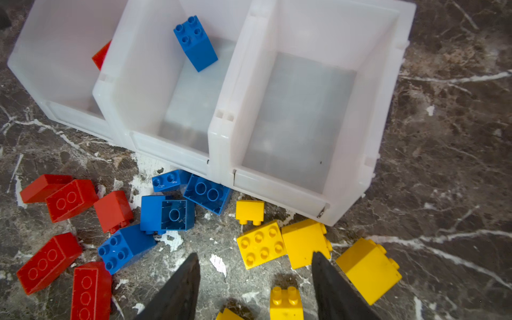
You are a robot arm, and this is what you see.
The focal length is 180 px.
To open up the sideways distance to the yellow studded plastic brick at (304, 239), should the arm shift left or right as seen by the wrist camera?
Left

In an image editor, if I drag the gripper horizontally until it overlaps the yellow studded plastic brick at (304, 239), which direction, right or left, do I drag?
Right

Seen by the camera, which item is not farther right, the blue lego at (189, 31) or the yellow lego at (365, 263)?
The blue lego

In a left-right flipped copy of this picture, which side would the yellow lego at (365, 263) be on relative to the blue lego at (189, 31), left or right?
Left

